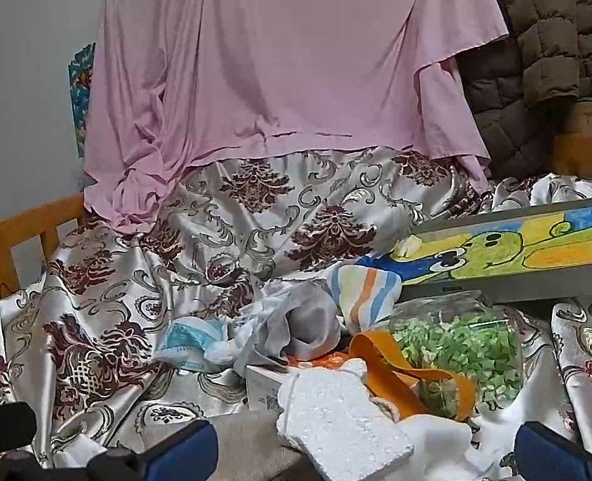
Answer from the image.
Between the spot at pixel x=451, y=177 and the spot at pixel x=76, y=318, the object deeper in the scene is the spot at pixel x=451, y=177.
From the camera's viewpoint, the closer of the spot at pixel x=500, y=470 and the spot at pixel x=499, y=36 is the spot at pixel x=500, y=470.
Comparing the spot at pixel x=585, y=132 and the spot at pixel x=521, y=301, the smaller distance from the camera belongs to the spot at pixel x=521, y=301.
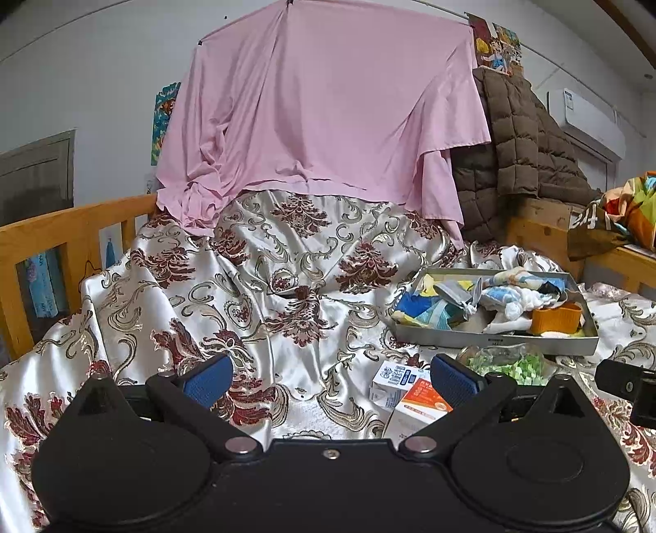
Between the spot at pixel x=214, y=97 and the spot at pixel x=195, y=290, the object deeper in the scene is the spot at pixel x=214, y=97.
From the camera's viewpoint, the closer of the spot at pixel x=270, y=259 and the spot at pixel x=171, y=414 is the spot at pixel x=171, y=414.
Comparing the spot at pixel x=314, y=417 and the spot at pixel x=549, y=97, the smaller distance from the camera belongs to the spot at pixel x=314, y=417.
